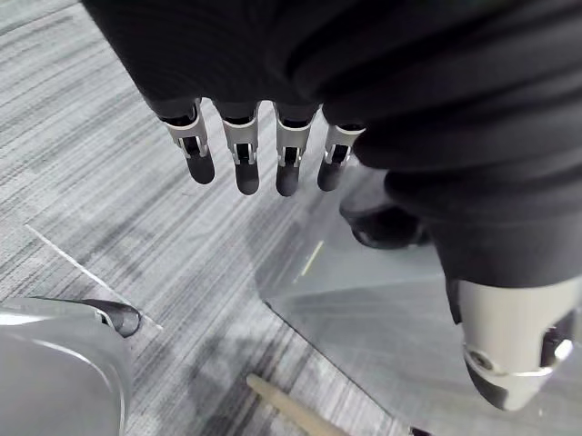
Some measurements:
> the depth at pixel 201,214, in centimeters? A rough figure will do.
61 centimetres
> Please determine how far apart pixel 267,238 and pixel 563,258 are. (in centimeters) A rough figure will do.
62 centimetres
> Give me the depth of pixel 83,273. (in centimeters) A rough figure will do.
49 centimetres
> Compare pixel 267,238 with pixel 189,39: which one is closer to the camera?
pixel 189,39
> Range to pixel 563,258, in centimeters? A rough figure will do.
6 centimetres
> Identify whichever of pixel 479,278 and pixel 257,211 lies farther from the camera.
pixel 257,211
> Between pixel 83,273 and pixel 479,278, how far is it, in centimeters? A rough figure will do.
60 centimetres
